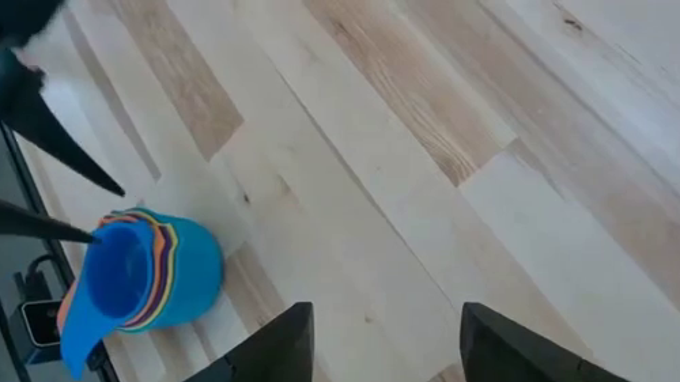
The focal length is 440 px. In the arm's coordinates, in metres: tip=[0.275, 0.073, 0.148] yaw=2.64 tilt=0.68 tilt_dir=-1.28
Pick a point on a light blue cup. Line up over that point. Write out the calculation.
Light blue cup: pixel (114, 298)
Going straight down, the gripper lands at: (507, 309)
Error right in the image ~ -0.242 m
Error up in the image ~ 0.004 m
Image right, in the arm's axes = (cos(yaw), sin(yaw)) = (cos(2.64), sin(2.64)) = (-0.877, 0.481)
Image up, in the arm's axes = (-sin(yaw), cos(yaw)) = (-0.481, -0.877)
Move = error right * image right + error up * image up = -0.242 * (-0.877, 0.481) + 0.004 * (-0.481, -0.877) = (0.210, -0.120) m
Goal = tip + move = (0.275, 0.073) + (0.210, -0.120) = (0.485, -0.047) m
Distance to move = sqrt(0.210**2 + (-0.120)**2) = 0.242 m
Lined up to begin with (within 0.02 m)? 0.242 >= 0.02, so no
